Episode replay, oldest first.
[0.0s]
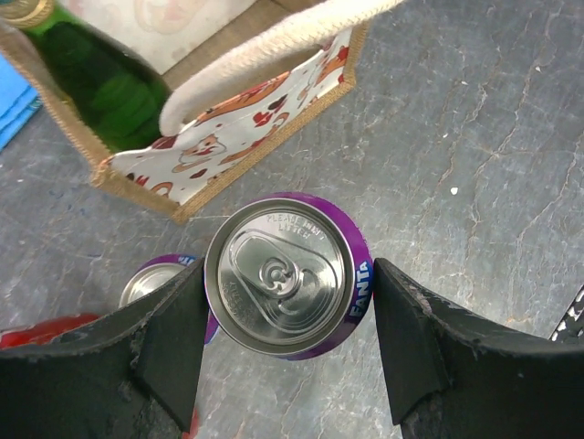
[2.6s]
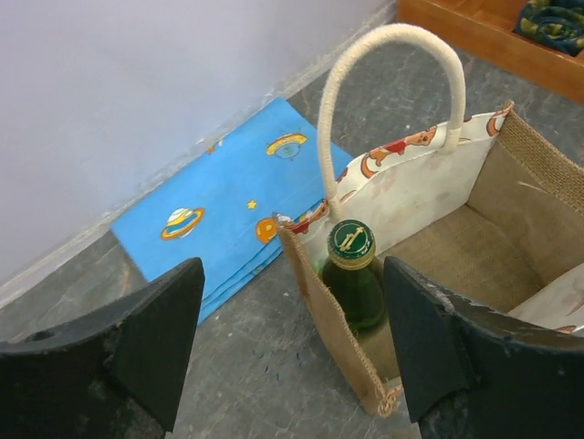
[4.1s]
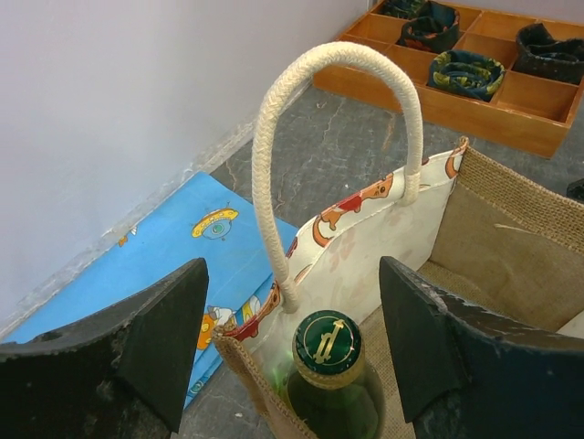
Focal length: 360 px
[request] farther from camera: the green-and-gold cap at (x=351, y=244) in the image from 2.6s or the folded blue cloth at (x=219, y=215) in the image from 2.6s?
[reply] The folded blue cloth.
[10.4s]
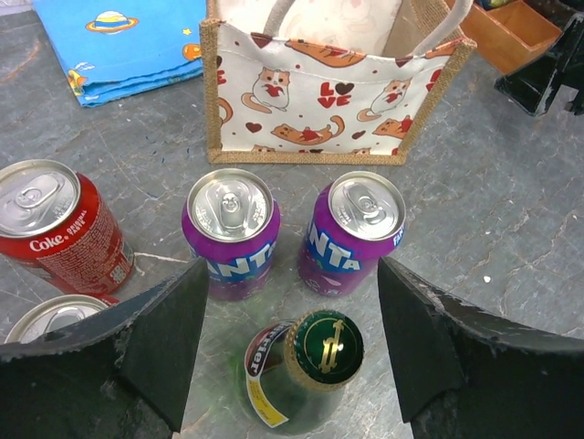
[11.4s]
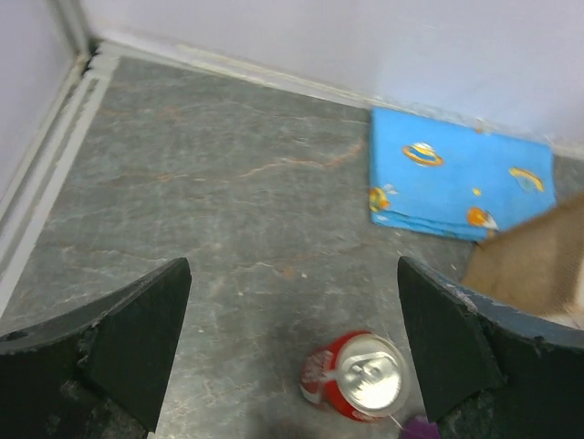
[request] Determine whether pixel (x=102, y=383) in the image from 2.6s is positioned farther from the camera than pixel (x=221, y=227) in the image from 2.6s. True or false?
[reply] False.
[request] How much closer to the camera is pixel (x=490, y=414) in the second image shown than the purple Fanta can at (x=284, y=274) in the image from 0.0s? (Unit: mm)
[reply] 58 mm.
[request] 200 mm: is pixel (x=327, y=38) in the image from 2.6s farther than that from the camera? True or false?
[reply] True.
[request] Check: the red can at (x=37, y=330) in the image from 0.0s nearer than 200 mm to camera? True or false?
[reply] False.
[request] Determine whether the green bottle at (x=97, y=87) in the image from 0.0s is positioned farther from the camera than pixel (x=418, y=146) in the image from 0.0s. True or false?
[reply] False.
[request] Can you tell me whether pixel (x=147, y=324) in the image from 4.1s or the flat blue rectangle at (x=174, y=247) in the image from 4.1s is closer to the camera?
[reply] Pixel (x=147, y=324) in the image from 4.1s.
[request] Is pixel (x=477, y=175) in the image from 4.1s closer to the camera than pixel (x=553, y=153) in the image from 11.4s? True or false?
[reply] True.
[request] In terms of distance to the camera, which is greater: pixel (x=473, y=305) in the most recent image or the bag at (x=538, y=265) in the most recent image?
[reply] The bag at (x=538, y=265) in the most recent image.
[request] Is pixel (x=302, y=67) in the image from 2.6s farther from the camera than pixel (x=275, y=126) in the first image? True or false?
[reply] True.
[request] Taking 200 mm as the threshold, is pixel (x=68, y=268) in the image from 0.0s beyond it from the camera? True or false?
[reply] True.
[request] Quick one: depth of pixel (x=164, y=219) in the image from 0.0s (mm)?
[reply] 331 mm.
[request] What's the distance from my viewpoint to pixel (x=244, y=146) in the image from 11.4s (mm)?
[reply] 455 mm.
